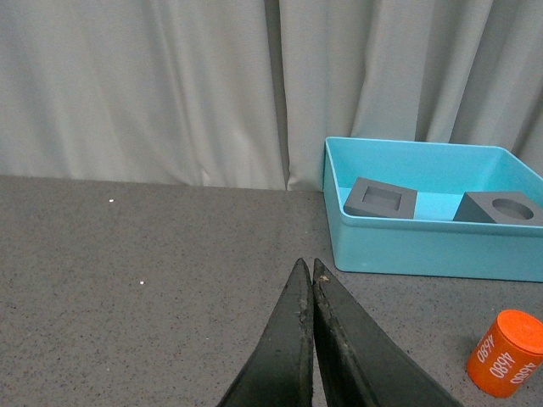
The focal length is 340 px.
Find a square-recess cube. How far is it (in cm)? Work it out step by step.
Position in the image: (372, 198)
Endpoints: (349, 195), (414, 206)
Size in the image = sqrt((414 - 349)**2 + (206 - 195)**2) = 66 px
True size ~ 9.0 cm
Distance from the camera = focal length * true size / size in the image = 340 * 9.0 / 66 = 46.4 cm
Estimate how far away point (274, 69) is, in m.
0.53
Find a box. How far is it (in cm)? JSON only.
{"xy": [425, 245], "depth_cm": 42.3}
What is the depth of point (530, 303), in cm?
42.9
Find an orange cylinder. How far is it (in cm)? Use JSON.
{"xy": [507, 354], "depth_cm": 30.2}
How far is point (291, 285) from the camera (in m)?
0.09
